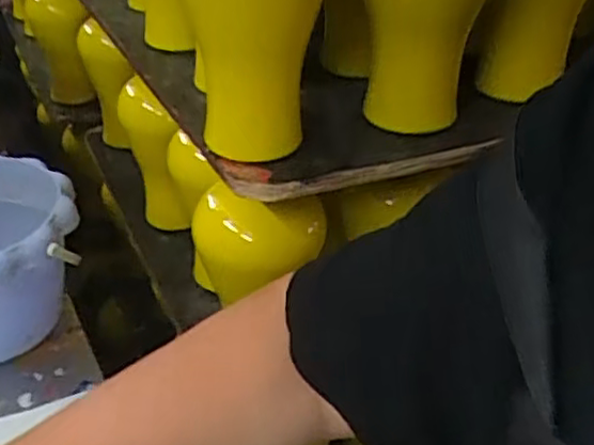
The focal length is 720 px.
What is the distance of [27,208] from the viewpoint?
59.1 centimetres

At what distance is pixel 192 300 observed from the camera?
731 mm

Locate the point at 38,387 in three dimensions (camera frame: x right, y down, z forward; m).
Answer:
(-0.192, 0.123, 0.523)

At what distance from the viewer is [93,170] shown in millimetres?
1162

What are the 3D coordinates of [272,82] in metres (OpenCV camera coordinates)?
(-0.018, -0.105, 0.540)

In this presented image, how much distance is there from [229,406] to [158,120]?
0.442 meters

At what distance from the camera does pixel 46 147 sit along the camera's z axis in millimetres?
1164

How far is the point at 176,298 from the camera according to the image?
0.732 metres

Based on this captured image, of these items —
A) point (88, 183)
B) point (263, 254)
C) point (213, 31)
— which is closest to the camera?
point (213, 31)

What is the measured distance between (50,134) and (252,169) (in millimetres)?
763

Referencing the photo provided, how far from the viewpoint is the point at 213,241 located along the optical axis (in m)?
0.553

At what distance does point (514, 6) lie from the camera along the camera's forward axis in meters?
0.509

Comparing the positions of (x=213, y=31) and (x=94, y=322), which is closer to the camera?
(x=213, y=31)

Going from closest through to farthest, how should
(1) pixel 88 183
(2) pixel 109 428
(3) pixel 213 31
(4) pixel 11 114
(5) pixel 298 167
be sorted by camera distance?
(2) pixel 109 428 → (3) pixel 213 31 → (5) pixel 298 167 → (4) pixel 11 114 → (1) pixel 88 183

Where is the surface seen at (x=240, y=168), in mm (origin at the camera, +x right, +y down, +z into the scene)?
(-37, -35, 469)

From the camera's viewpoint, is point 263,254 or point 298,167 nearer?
point 298,167

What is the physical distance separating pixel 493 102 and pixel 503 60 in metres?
0.036

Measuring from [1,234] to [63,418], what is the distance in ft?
0.943

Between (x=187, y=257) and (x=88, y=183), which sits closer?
(x=187, y=257)

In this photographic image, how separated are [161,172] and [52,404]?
14.70 inches

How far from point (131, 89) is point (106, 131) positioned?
227 mm

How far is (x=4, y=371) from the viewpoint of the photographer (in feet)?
1.769

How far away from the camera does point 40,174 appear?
1.845ft
